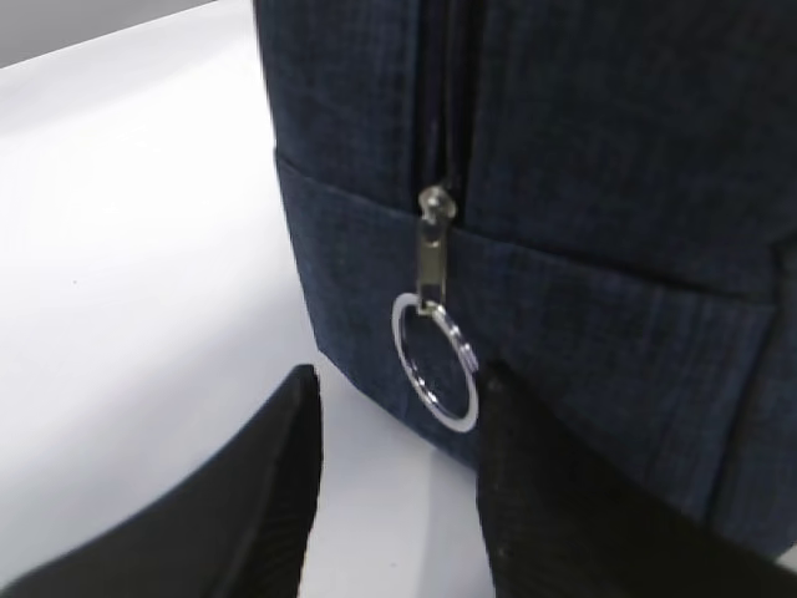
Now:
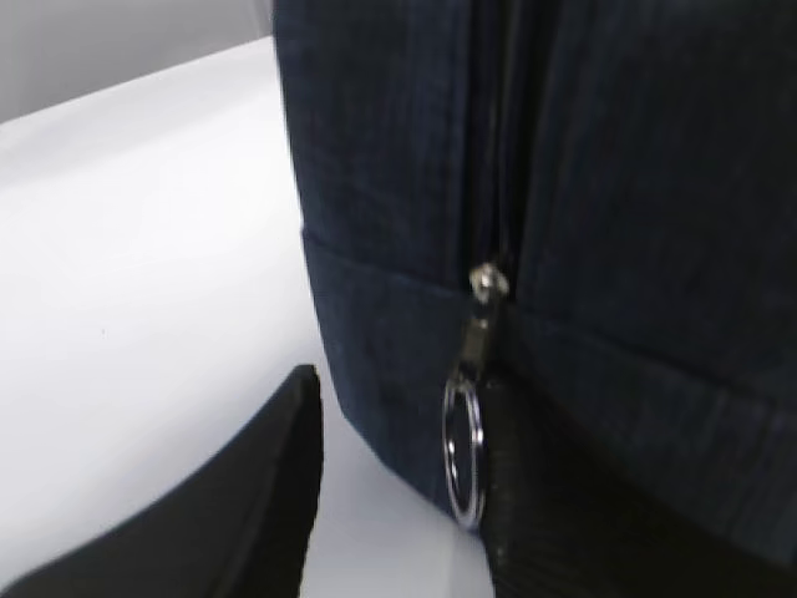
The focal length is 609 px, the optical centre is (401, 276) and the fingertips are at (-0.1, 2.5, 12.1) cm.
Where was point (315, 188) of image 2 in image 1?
[283, 103]
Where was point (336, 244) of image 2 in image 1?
[302, 163]
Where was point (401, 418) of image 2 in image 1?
[368, 344]
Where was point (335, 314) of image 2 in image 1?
[304, 233]
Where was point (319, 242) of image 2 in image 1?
[288, 160]
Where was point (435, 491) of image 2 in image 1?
[406, 411]
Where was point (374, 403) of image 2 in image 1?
[344, 329]
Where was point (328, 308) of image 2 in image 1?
[297, 225]
